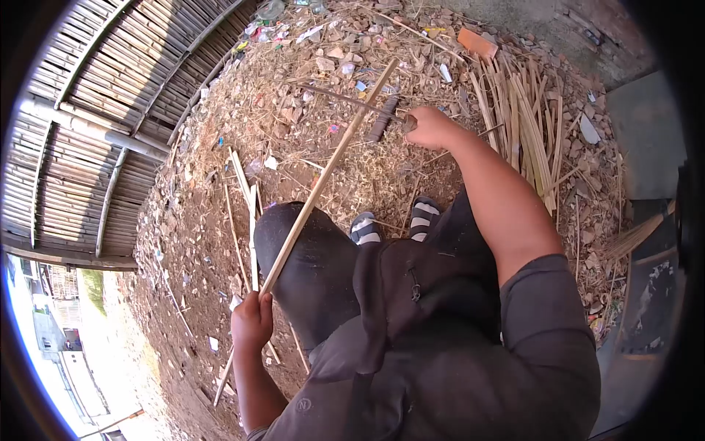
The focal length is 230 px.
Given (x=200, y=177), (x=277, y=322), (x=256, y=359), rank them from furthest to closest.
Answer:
(x=200, y=177) → (x=277, y=322) → (x=256, y=359)

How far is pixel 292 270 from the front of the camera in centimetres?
40.4

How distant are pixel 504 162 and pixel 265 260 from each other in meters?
0.45

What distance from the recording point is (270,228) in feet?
1.36

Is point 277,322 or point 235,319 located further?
point 277,322

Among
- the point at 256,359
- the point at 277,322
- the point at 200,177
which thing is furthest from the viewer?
the point at 200,177

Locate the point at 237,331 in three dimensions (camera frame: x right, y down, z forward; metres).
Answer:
(-0.209, 0.213, 0.346)

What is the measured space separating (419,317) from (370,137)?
743 millimetres

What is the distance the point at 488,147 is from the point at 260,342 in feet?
1.68

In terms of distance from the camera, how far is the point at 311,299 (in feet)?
1.31

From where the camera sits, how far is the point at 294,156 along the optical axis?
35.59 inches

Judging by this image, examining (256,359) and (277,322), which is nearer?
(256,359)

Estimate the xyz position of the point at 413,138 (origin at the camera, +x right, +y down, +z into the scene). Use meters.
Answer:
(0.121, -0.147, 0.394)

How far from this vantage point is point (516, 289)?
0.658 feet

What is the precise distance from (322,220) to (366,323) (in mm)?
250

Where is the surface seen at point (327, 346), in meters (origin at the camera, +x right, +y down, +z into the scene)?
(-0.039, 0.227, 0.352)

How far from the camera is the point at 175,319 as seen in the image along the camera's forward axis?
1015mm

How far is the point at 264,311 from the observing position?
38.0 cm

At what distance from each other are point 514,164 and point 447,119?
472 millimetres

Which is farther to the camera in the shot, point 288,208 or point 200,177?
point 200,177

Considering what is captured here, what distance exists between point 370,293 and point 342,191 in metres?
0.60

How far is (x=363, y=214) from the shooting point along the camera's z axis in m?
0.79

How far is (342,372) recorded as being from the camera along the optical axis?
24.3 cm
